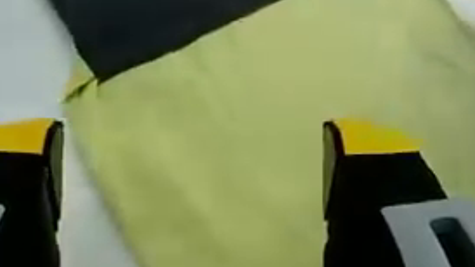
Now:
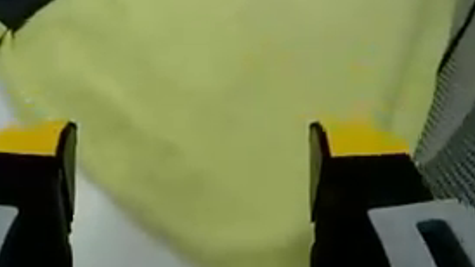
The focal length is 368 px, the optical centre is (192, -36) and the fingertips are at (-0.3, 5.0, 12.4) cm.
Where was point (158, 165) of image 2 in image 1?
out of view
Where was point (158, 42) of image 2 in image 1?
[242, 140]
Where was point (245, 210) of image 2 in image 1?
out of view
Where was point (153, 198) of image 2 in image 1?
out of view
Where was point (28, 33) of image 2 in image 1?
[115, 90]
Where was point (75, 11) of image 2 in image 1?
[169, 82]
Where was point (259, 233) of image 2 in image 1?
out of view
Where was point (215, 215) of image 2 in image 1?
out of view
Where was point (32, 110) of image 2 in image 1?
[98, 176]
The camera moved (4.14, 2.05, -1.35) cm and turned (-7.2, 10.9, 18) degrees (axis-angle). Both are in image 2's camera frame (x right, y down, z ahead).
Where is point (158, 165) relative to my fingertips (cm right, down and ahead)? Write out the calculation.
Match in image 1: out of view, so can't triangulate
Estimated depth ~ 16.2 cm
Right of the camera ~ -1.6 cm
Down from the camera ~ 9.9 cm
Offset = (right, down, depth) - fingertips = (-1.6, 9.9, 16.2) - (-0.3, 5.0, 12.4) = (-1.3, 4.9, 3.8) cm
If I closed now, would that point be between the fingertips? no
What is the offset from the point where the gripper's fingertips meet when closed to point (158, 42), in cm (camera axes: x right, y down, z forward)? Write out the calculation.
Match in image 1: (242, 140)
Lens distortion: too large to triangulate
Estimated depth ~ 22.0 cm
Right of the camera = (x - centre x) * depth / focal length = (158 - 192) * 22.0 / 368 = -2.0 cm
Down from the camera = (y - centre y) * depth / focal length = (42 - (-36)) * 22.0 / 368 = 4.7 cm
Offset = (right, down, depth) - fingertips = (-2.0, 4.7, 22.0) - (-0.3, 5.0, 12.4) = (-1.7, -0.3, 9.6) cm
If I closed now, would that point be between the fingertips? no
